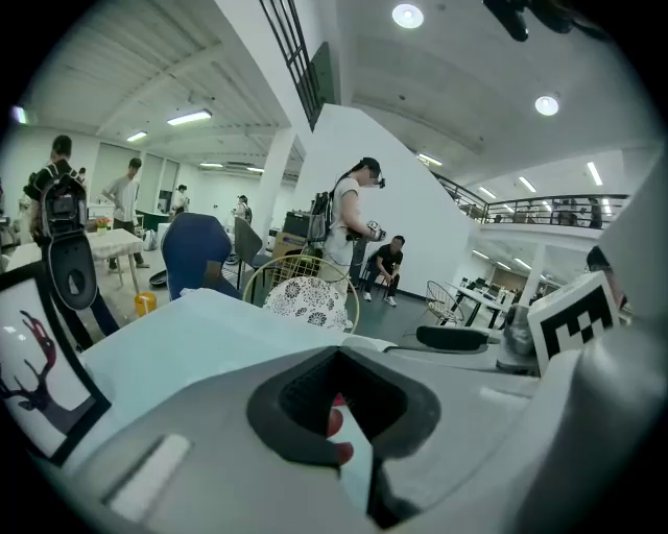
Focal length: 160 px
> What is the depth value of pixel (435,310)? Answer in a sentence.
The estimated depth of pixel (435,310) from the camera is 1.40 m.
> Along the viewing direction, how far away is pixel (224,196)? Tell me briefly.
Judging by eye, pixel (224,196) is 4.23 m from the camera.
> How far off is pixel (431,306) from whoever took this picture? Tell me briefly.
Measured from the camera, pixel (431,306) is 1.49 m away.
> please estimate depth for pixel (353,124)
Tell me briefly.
From the lens, pixel (353,124) is about 2.48 m away.
